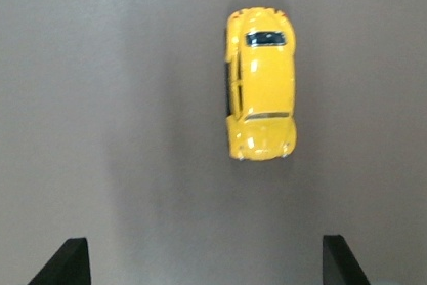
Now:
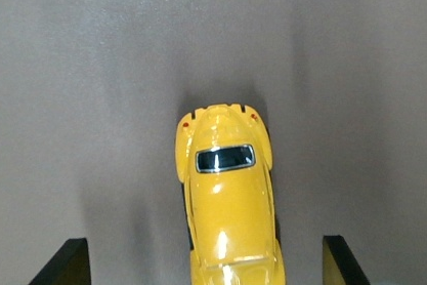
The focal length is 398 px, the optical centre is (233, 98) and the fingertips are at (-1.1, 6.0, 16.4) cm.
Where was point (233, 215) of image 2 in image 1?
[267, 78]
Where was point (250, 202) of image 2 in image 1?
[279, 70]
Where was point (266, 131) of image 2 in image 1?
[293, 29]
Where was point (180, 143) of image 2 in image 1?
[231, 30]
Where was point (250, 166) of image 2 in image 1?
[281, 45]
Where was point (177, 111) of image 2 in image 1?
[227, 12]
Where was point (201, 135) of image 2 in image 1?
[247, 23]
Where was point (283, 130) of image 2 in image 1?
[301, 31]
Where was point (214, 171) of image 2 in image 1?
[256, 45]
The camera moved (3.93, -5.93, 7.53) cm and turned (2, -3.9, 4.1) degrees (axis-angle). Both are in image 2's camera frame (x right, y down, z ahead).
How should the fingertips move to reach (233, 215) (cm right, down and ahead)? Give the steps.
In image 1: (267, 78)
Lens distortion: small
Without the rotation = (267, 78) rotated by (-2, 3.9, -4.1) degrees = (293, 88)
Shift in y = 88 − 215 = -127 px
Pixels from centre = 88 − 98 = -10 px
Depth = (focal length × move down − pixels from centre × move ahead) / shift = (398 × (-5.93) − (-10) × 7.53) / (-127) = (-2360.14 − (-75.3)) / (-127) = -2284.84 / (-127) = 18.0 cm
Right of the camera = (x − centre x) × depth / focal length = (233 − 233) × 18.0 / 398 = 0.0 cm
Down from the camera = (y − centre y) × depth / focal length = (215 − 98) × 18.0 / 398 = 5.3 cm
Offset = (right, down, depth) − fingertips = (0.0, 5.3, 18.0) − (-1.1, 6.0, 16.4) = (1.1, -0.7, 1.6) cm
Would the fingertips close on that exact spot? no
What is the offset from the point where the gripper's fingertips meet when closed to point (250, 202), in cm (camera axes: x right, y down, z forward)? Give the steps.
In image 1: (279, 70)
Lens distortion: small
Without the rotation = (279, 70) rotated by (-2, 3.9, -4.1) degrees = (305, 79)
Shift in y = 79 − 202 = -123 px
Pixels from centre = 79 − 98 = -19 px
Depth = (focal length × move down − pixels from centre × move ahead) / shift = (398 × (-5.93) − (-19) × 7.53) / (-123) = (-2360.14 − (-143.07)) / (-123) = -2217.07 / (-123) = 18.0 cm
Right of the camera = (x − centre x) × depth / focal length = (250 − 233) × 18.0 / 398 = 0.8 cm
Down from the camera = (y − centre y) × depth / focal length = (202 − 98) × 18.0 / 398 = 4.7 cm
Offset = (right, down, depth) − fingertips = (0.8, 4.7, 18.0) − (-1.1, 6.0, 16.4) = (1.9, -1.3, 1.6) cm
Would the fingertips close on that exact spot? no
